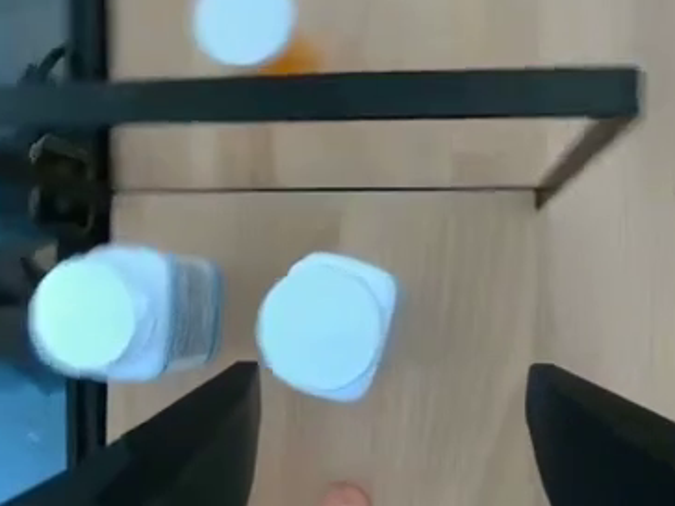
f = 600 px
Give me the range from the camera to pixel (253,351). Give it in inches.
11 inches
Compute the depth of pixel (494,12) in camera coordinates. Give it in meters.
0.31 meters
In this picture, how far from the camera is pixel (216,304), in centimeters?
27 centimeters
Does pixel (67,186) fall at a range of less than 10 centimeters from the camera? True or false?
false
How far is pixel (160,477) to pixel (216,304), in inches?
8 inches
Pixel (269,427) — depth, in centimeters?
27 centimeters
